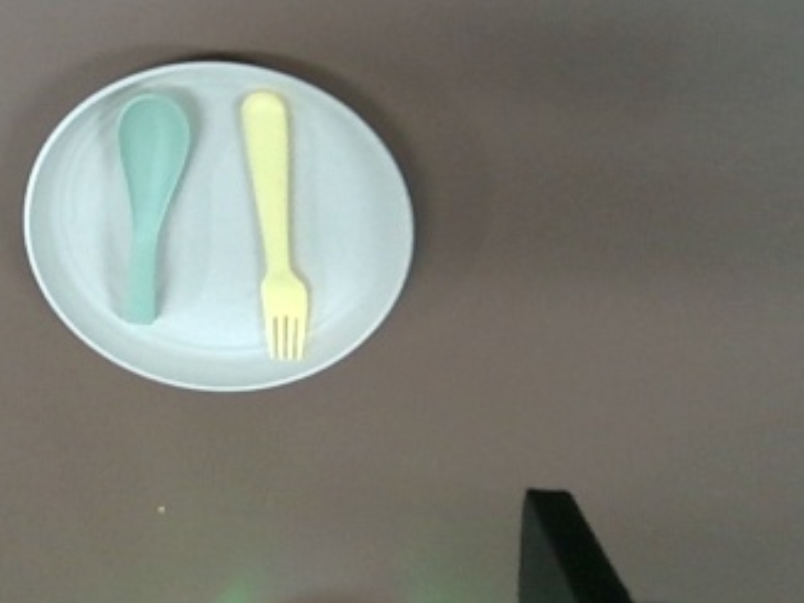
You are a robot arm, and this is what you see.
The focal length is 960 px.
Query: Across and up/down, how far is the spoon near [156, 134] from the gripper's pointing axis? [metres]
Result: left: 0.06; up: 0.06
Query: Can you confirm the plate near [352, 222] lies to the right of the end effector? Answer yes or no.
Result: yes
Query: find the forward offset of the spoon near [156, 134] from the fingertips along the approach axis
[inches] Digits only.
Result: 12
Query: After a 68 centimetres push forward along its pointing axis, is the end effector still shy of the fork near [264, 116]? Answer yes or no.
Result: no
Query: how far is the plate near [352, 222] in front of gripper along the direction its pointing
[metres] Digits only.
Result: 0.35
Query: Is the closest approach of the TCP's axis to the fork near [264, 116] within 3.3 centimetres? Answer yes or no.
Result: no
